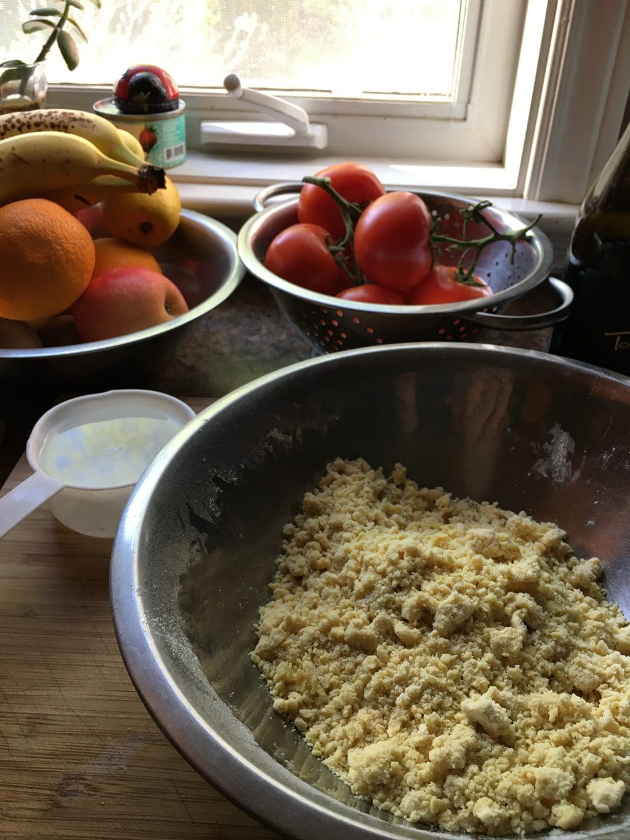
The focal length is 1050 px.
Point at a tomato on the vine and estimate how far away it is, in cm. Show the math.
Location: (394, 240)
Edge pixels: (391, 288), (397, 192)
Apparent size = sqrt((397 - 391)**2 + (288 - 192)**2) = 96 px
Physical size ~ 6.8 cm
Depth = focal length * physical size / apparent size = 1050 * 6.8 / 96 = 74.4 cm
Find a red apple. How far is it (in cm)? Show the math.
Location: (126, 303)
Edge pixels: (74, 316), (179, 290)
Apparent size = sqrt((179 - 74)**2 + (316 - 290)**2) = 108 px
Physical size ~ 7.9 cm
Depth = focal length * physical size / apparent size = 1050 * 7.9 / 108 = 76.8 cm
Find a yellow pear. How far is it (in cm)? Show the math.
Location: (144, 215)
Edge pixels: (104, 221), (181, 210)
Apparent size = sqrt((181 - 104)**2 + (221 - 210)**2) = 78 px
Physical size ~ 6.0 cm
Depth = focal length * physical size / apparent size = 1050 * 6.0 / 78 = 80.8 cm
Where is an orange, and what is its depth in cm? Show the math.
Location: (121, 255)
Edge pixels: (96, 252), (159, 263)
Apparent size = sqrt((159 - 96)**2 + (263 - 252)**2) = 64 px
Physical size ~ 4.9 cm
Depth = focal length * physical size / apparent size = 1050 * 4.9 / 64 = 80.4 cm
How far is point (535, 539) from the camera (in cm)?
65.2
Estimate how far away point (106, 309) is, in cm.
75.8
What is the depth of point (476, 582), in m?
0.604
